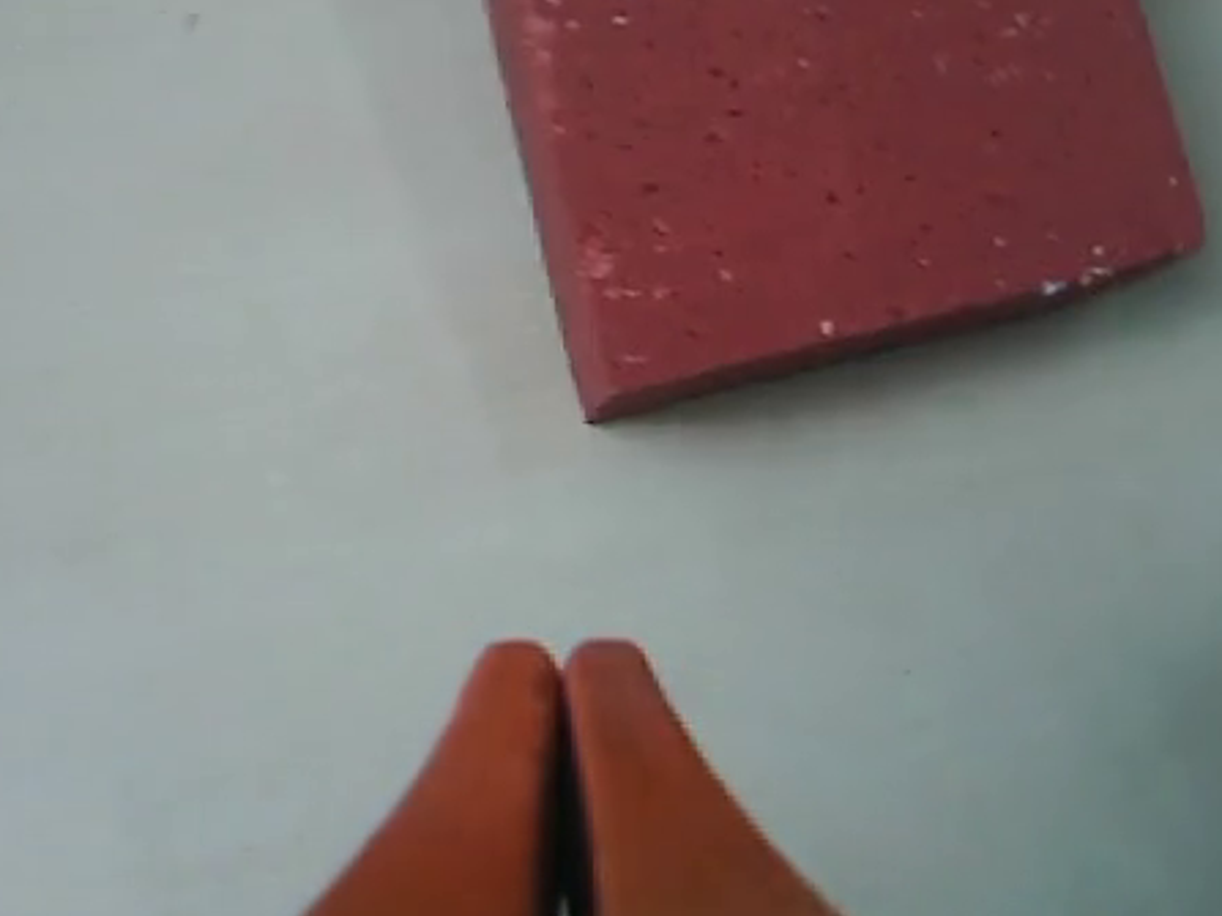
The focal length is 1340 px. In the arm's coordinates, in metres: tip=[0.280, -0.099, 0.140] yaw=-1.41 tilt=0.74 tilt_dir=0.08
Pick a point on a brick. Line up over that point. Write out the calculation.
Brick: pixel (837, 97)
Going straight down, the gripper lands at: (499, 848)
Gap right in the picture ≈ 0.061 m
Gap up in the picture ≈ 0.133 m
Picture right, in the arm's axes = (cos(yaw), sin(yaw)) = (cos(-1.41), sin(-1.41)) = (0.160, -0.987)
Picture up, in the arm's axes = (-sin(yaw), cos(yaw)) = (0.987, 0.160)
Move = gap right × picture right + gap up × picture up = 0.061 × (0.160, -0.987) + 0.133 × (0.987, 0.160) = (0.141, -0.039) m
New position = tip + move = (0.280, -0.099) + (0.141, -0.039) = (0.421, -0.138) m
Length of the move = √(0.141² + (-0.039)²) = 0.146 m
Lined up before the move (within 0.02 m)? 0.146 ≥ 0.02, so no
